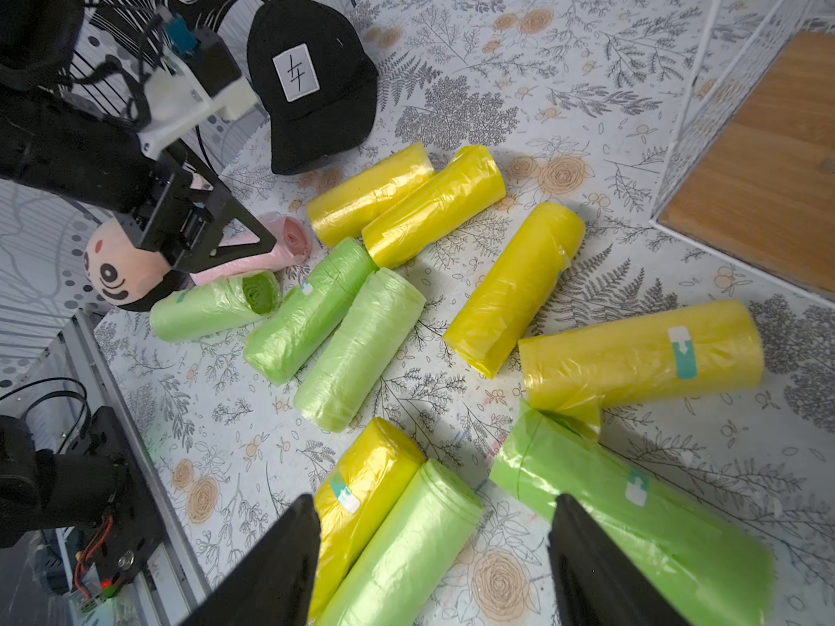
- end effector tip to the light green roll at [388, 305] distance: 209 millimeters
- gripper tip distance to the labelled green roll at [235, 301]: 341 millimeters
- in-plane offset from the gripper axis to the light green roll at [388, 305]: 40 millimeters left, then 38 millimeters down
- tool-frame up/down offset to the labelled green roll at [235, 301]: 63 millimeters down
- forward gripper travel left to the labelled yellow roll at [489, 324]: 161 millimeters
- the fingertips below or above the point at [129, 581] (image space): above
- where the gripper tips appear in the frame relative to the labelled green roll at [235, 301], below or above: below
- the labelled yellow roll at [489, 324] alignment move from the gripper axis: 38 millimeters right, then 32 millimeters down
